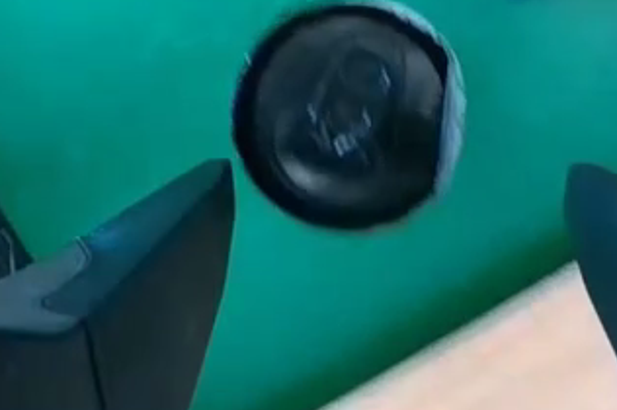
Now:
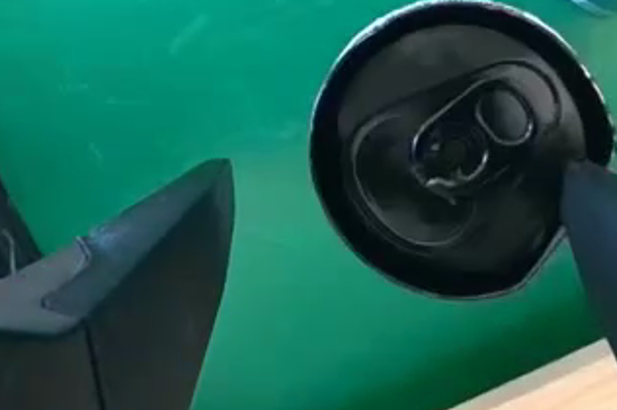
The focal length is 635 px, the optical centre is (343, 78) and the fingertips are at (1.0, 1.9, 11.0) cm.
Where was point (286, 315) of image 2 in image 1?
[258, 295]
